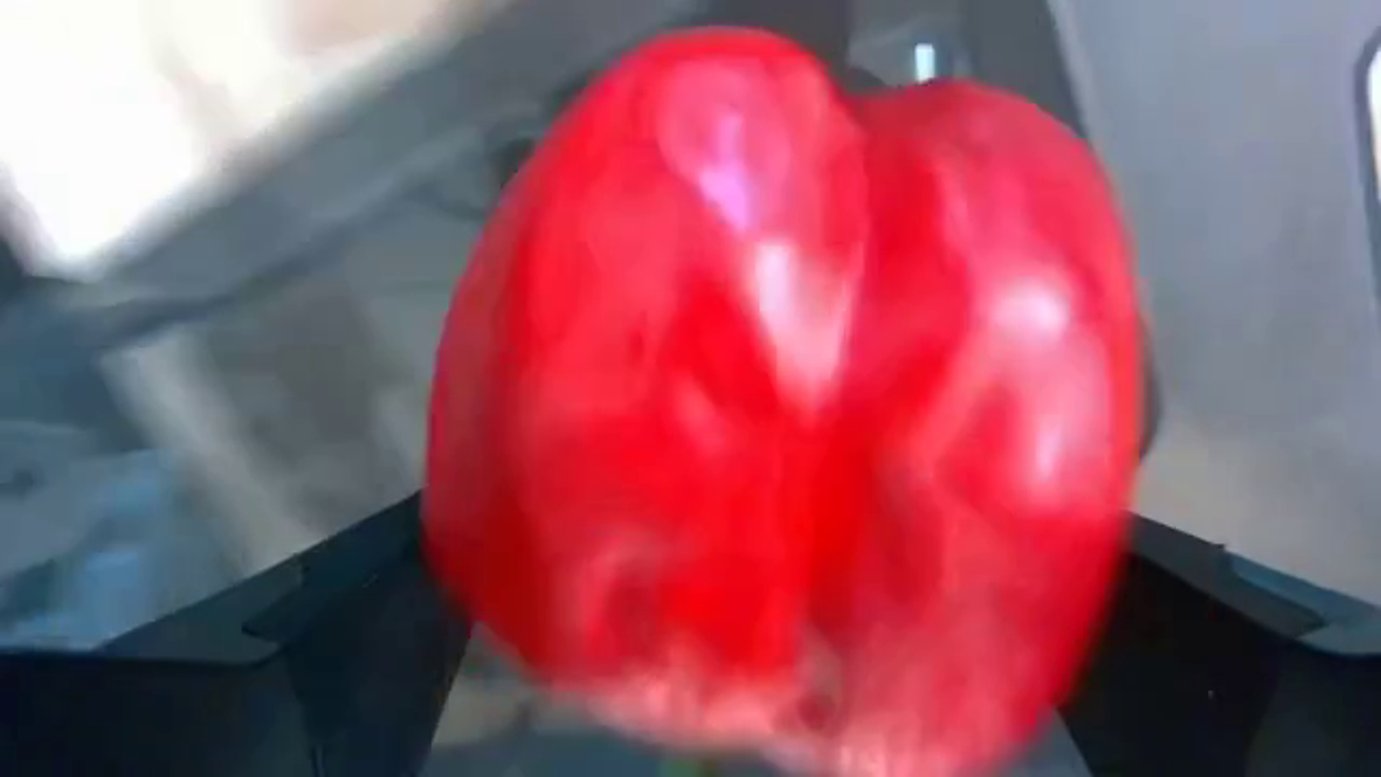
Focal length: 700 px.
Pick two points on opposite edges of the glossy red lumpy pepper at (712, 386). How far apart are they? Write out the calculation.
Real span ≈ 7.4 cm
Edges: (446, 322), (1130, 488)
Span in the image = √((1130 − 446)² + (488 − 322)²) = 704 px
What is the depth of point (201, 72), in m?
0.135
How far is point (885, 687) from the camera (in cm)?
7.1
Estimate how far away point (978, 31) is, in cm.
11.7
